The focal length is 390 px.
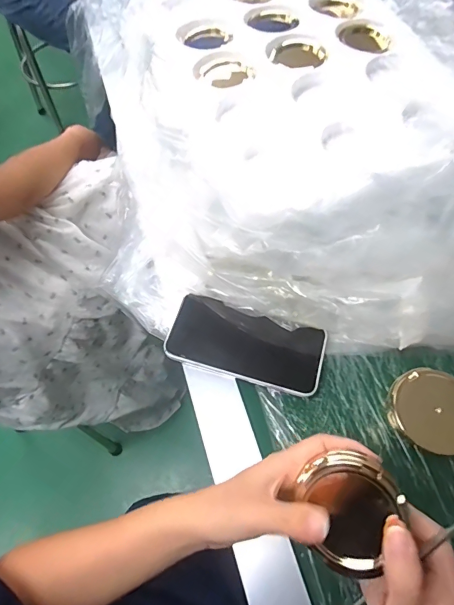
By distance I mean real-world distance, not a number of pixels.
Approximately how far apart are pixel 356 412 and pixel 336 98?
363mm

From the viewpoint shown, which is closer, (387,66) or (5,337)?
(387,66)

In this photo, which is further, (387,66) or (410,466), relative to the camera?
(387,66)

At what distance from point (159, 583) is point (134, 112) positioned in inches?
20.51

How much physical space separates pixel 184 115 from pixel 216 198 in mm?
157

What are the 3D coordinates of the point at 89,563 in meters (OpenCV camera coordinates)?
(-0.104, 0.197, 0.297)

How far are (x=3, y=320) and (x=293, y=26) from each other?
0.587m

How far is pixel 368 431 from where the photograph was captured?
0.381 metres

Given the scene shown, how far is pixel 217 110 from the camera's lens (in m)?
0.479

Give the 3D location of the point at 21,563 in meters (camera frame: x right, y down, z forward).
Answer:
(-0.166, 0.210, 0.317)

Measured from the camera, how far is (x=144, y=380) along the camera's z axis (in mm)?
903

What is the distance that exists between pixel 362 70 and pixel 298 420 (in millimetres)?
432

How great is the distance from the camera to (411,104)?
452 millimetres

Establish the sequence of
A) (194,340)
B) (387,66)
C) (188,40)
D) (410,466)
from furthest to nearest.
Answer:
(188,40) → (387,66) → (194,340) → (410,466)

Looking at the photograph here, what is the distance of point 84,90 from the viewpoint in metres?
0.790

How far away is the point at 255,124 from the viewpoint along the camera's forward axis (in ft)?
1.539

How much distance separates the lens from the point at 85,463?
1071mm

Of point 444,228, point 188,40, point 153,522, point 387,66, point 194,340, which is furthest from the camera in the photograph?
point 188,40

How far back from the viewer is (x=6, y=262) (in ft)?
1.923

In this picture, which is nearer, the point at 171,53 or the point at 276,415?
the point at 276,415

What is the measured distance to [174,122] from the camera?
0.468m

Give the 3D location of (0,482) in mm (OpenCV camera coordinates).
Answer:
(-611, 487, 1063)

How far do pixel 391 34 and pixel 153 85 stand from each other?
32.2 centimetres
